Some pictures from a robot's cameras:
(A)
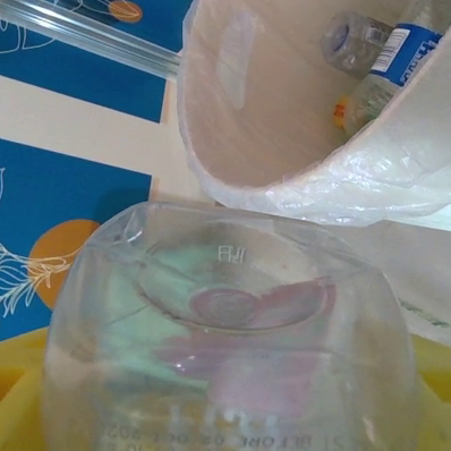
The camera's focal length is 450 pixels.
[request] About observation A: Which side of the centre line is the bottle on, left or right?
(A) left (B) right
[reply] B
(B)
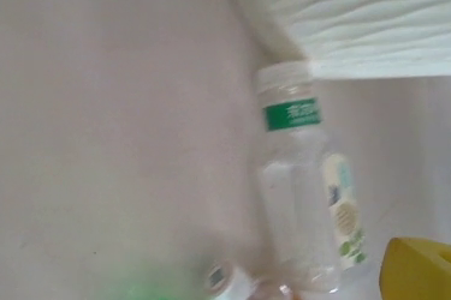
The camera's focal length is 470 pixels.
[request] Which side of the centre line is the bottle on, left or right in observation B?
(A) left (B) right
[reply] B
